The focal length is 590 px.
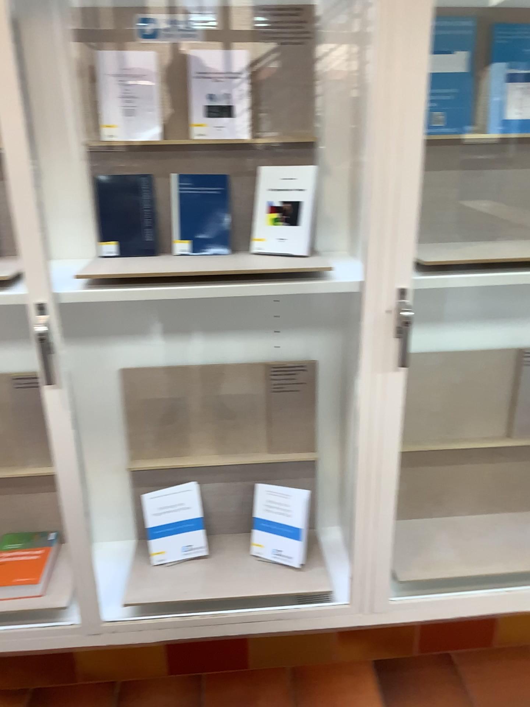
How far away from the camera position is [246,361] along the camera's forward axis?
1.80 m

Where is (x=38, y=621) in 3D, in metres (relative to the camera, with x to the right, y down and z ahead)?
(-0.65, 0.80, 1.69)

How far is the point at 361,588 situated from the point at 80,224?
129 cm

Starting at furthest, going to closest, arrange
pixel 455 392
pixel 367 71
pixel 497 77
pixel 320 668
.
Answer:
pixel 455 392 > pixel 320 668 > pixel 497 77 > pixel 367 71

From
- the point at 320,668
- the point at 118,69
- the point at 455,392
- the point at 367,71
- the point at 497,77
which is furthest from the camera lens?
the point at 455,392

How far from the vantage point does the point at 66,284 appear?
1400 millimetres

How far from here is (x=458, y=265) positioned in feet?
5.08

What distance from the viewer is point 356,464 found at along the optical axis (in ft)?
5.09

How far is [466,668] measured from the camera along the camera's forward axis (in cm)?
171

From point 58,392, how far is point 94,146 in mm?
643

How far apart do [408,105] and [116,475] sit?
1392 mm

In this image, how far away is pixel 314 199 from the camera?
1.62 m

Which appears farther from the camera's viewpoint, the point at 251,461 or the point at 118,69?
the point at 251,461

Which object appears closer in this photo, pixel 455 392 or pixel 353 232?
pixel 353 232

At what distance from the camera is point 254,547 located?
1.82m

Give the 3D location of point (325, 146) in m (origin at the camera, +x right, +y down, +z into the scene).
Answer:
(0.16, -0.53, 1.55)

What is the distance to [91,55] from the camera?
1.48m

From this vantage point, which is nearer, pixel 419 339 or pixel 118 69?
pixel 118 69

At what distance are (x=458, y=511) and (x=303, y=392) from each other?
714 millimetres

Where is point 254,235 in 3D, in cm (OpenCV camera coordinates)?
(-3, -30, 157)

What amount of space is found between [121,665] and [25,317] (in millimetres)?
1026

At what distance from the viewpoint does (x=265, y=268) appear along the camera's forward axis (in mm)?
1388

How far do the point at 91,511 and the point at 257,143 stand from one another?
1.25 meters
